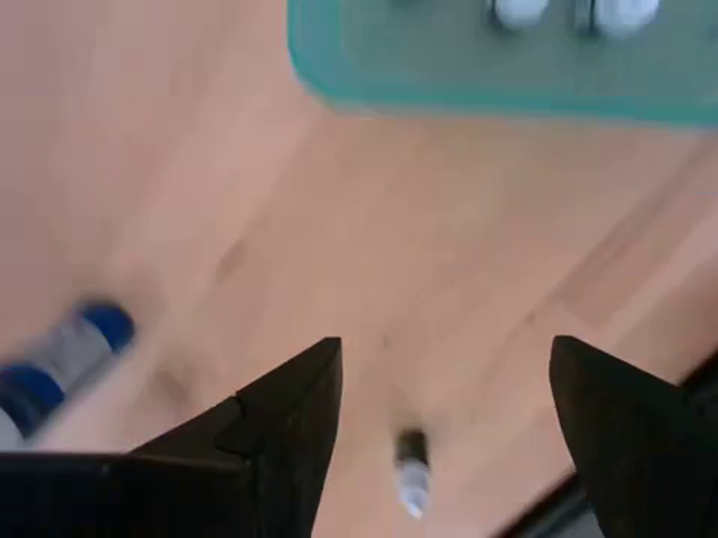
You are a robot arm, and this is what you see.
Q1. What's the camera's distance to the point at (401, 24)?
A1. About 19.9 centimetres.

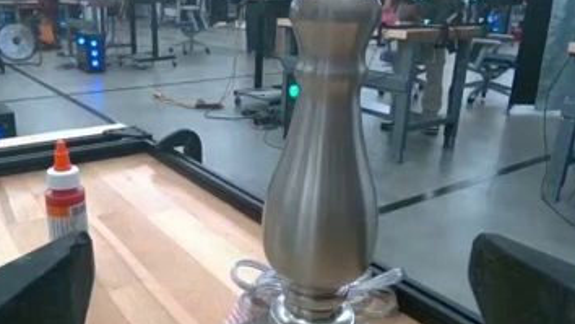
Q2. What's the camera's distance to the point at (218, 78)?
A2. About 472.2 centimetres.

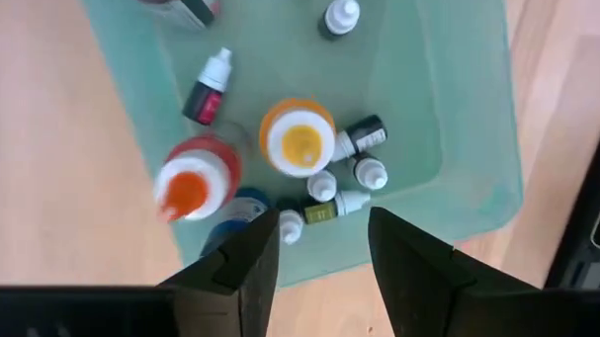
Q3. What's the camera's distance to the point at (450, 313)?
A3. About 6.0 centimetres.

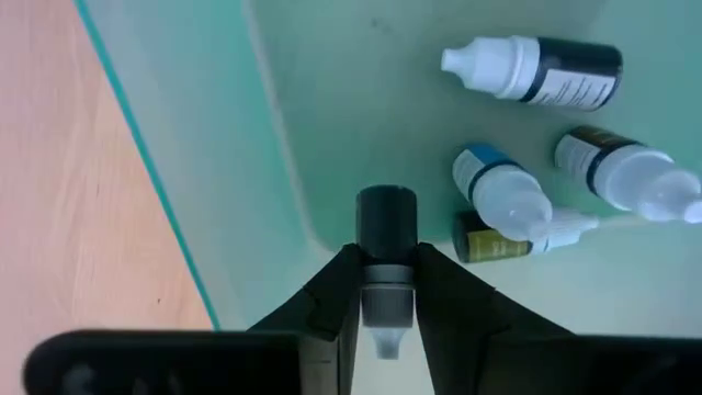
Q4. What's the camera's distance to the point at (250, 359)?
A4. About 3.5 centimetres.

